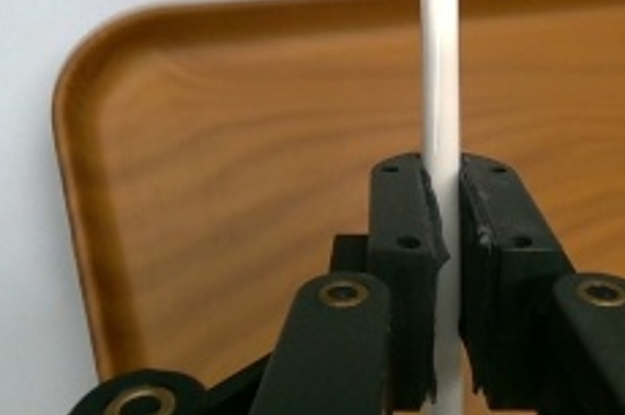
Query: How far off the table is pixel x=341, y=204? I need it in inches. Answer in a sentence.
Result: Its height is 0.0 in.
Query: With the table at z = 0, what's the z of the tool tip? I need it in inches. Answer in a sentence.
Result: The drop is 2.1 in.
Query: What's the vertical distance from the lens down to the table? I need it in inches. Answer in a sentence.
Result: It's 5.9 in up.
